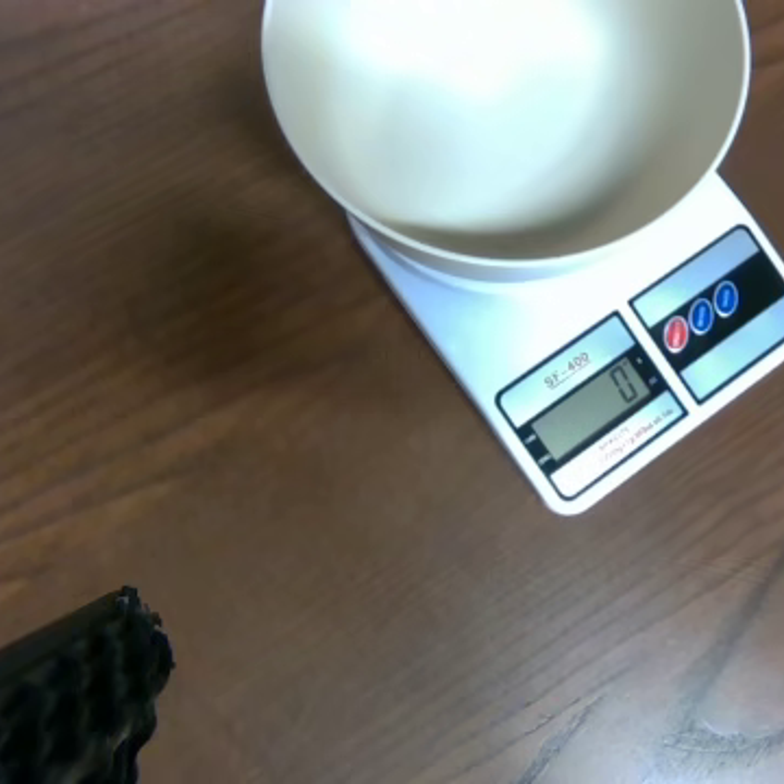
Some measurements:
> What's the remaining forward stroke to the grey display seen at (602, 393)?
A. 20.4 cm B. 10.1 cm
A
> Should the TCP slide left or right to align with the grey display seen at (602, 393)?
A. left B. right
B
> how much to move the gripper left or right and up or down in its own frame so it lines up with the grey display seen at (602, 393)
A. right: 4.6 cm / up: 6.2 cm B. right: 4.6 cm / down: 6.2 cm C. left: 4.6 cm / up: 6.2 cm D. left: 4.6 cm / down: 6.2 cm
B
